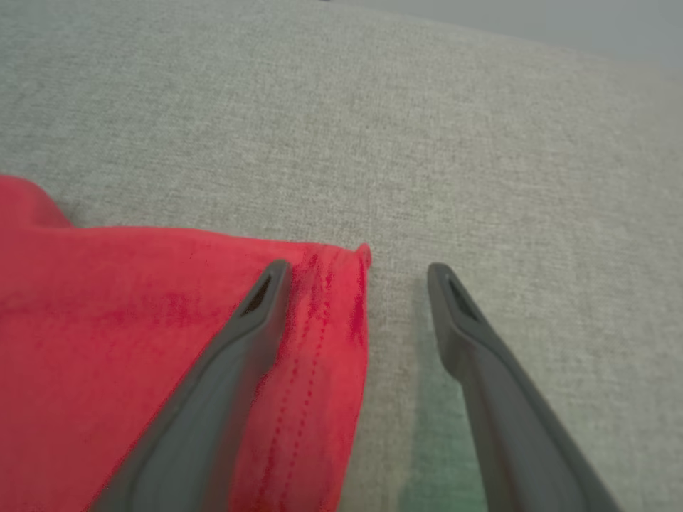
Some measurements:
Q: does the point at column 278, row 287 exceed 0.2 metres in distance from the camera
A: No
